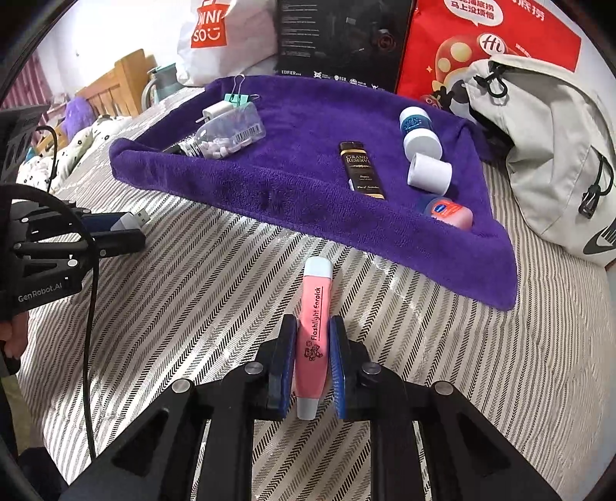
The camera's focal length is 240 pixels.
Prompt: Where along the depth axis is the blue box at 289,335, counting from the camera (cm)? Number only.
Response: blue box not visible

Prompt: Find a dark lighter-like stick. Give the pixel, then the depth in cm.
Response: 362,169, 17.2 cm

